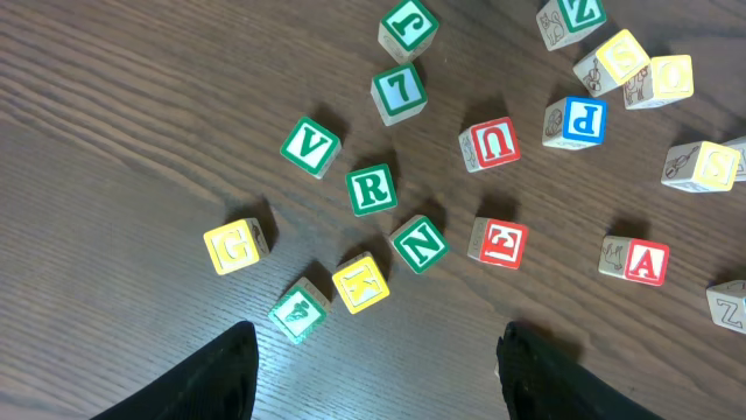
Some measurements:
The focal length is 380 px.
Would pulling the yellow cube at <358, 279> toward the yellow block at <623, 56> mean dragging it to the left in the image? no
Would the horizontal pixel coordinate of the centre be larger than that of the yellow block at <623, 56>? no
